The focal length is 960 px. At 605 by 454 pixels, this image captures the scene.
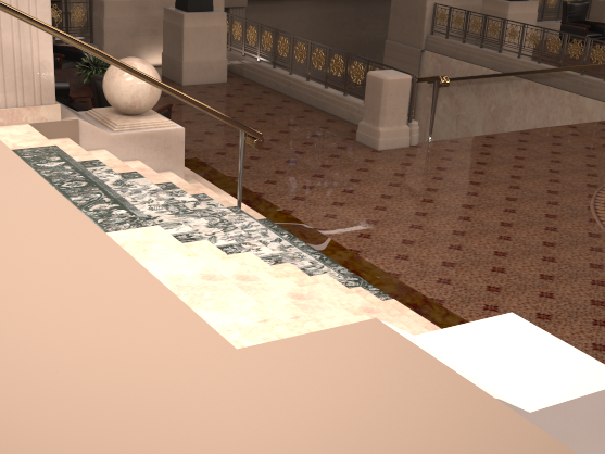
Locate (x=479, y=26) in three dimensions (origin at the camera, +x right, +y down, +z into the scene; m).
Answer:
(2.90, -3.27, 16.28)

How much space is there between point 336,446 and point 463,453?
48 cm

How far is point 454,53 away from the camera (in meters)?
16.7

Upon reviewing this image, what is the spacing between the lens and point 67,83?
10416 mm

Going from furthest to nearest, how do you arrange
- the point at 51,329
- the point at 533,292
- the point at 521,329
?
the point at 533,292
the point at 521,329
the point at 51,329

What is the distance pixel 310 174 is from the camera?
394 inches

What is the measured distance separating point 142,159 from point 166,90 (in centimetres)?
97

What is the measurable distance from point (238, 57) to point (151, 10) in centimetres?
145

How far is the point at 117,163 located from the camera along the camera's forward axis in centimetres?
759

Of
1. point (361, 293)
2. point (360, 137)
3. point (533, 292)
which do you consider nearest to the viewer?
point (361, 293)

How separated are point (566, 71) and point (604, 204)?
561 cm

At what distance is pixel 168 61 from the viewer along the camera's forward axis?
13.8 meters

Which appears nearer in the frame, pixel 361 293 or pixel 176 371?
pixel 176 371

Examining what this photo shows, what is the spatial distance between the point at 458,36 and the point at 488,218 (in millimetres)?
9326

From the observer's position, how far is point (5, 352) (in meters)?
4.04

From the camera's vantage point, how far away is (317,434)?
359cm

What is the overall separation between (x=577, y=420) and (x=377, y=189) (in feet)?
18.0

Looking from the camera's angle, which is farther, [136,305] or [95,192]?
[95,192]

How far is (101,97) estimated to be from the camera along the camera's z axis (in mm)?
9876

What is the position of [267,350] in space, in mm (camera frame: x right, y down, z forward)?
(-154, 547, 4212)

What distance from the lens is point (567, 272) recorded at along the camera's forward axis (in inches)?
311

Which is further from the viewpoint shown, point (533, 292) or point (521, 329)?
point (533, 292)

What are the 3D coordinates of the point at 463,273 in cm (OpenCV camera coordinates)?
(129, 38, 775)
